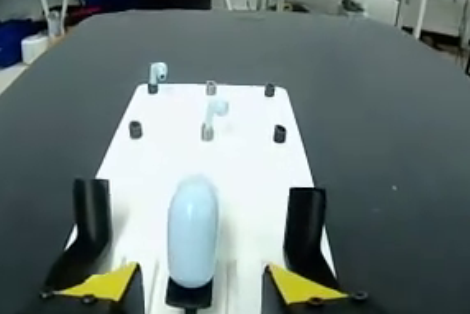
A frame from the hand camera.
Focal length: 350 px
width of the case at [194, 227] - 2.1 cm.
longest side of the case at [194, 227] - 5.1 cm.
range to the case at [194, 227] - 14.3 cm.
